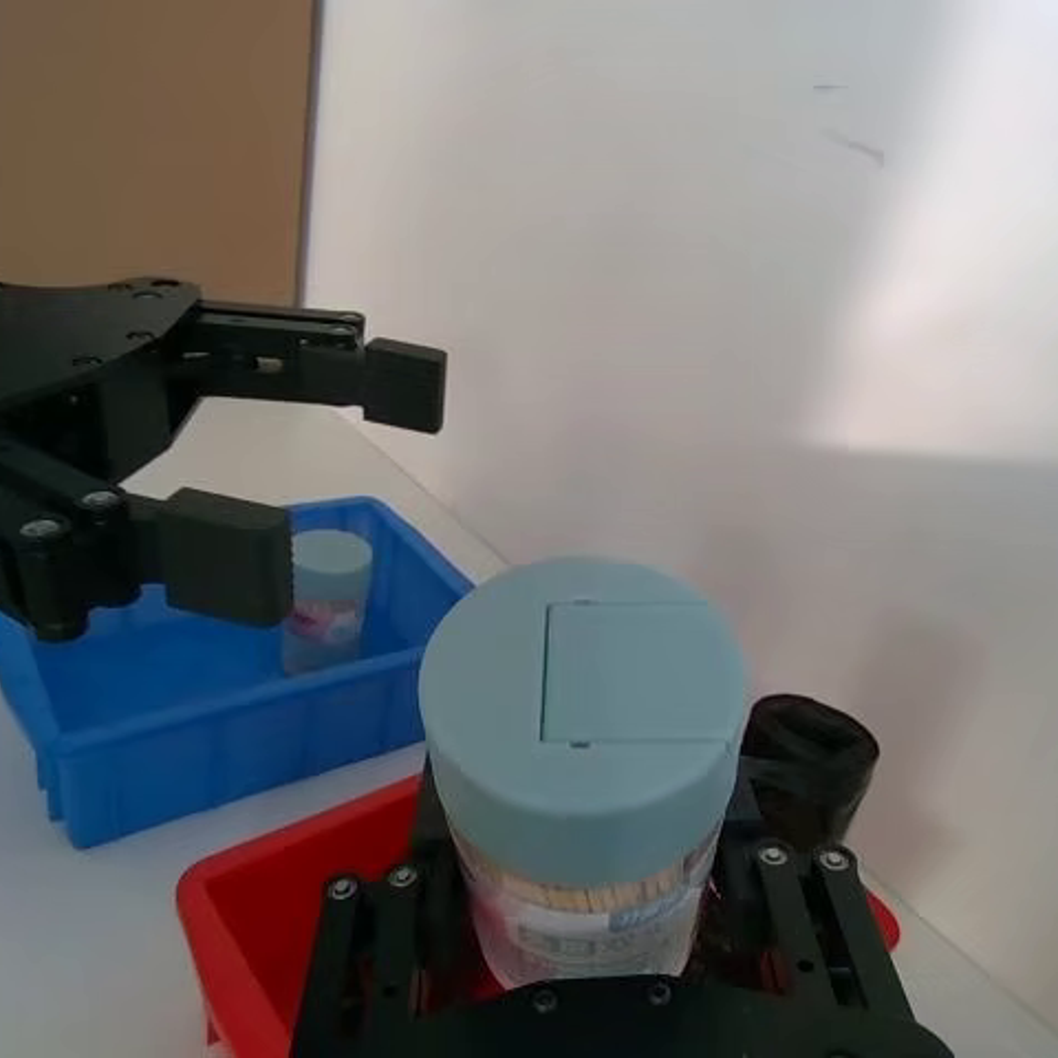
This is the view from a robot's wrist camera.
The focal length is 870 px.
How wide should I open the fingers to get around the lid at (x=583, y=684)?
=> 4 centimetres
